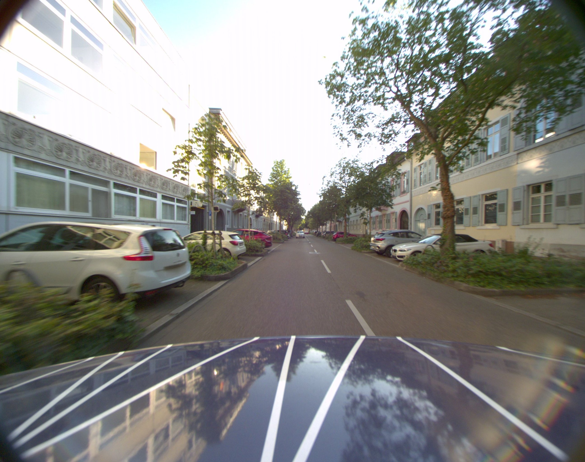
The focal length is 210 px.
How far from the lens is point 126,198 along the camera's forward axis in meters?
11.0

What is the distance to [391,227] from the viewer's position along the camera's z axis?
25.7m

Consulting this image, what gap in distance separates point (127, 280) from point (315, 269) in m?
6.27

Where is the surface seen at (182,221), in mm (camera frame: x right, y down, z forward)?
(-8649, -922, 15919)

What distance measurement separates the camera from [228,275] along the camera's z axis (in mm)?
6633

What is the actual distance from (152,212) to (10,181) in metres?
6.39

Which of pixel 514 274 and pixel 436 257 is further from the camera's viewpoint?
pixel 436 257

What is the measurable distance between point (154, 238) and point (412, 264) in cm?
878

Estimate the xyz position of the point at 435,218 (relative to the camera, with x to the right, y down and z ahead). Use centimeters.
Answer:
(1199, -127, 1742)

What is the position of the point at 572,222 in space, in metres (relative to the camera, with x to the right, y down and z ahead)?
(11.29, -0.44, 8.31)

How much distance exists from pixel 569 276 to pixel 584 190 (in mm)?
5282

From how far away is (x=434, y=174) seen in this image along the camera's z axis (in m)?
17.4

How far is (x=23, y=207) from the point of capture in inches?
273

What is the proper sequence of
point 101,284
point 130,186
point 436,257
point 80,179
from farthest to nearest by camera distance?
1. point 130,186
2. point 80,179
3. point 436,257
4. point 101,284

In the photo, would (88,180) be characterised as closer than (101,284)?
No

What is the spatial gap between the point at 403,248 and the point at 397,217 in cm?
1532

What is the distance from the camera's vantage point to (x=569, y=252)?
27.8ft

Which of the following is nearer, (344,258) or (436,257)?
(436,257)

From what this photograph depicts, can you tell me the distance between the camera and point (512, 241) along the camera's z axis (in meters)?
10.8

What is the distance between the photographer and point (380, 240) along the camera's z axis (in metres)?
12.3

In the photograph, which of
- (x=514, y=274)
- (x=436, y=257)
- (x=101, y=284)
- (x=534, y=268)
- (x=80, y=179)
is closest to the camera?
(x=101, y=284)

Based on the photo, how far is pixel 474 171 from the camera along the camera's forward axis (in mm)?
13228

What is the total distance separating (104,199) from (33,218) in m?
2.75
